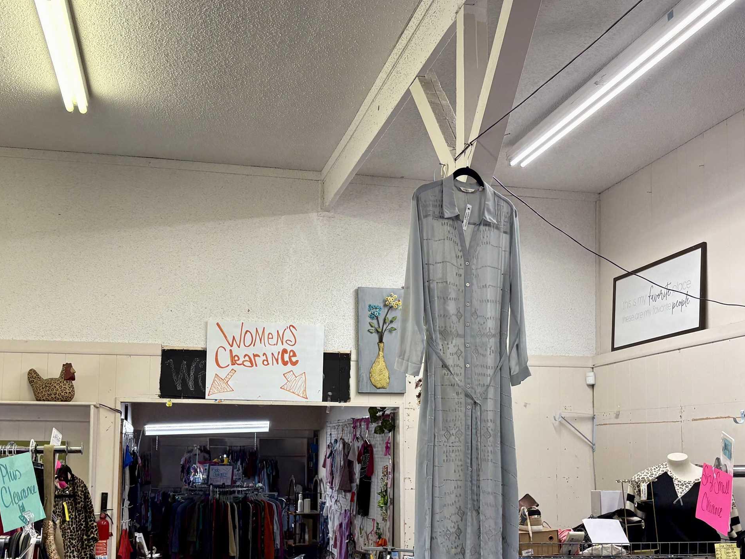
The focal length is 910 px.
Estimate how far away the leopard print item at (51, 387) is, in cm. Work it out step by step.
Endpoints: (28, 383), (73, 383)
Physical size ≈ 27.1 cm
Size in the image = 73 - 28 = 45 px
Depth = focal length * physical size / size in the image = 910 * 27.1 / 45 = 548.0 cm
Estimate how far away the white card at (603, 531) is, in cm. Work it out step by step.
Endpoints: (583, 519), (628, 543)
Physical size ≈ 25.0 cm
Size in the image = sqrt((628 - 583)^2 + (543 - 519)^2) = 51 px
Depth = focal length * physical size / size in the image = 910 * 25.0 / 51 = 446.1 cm
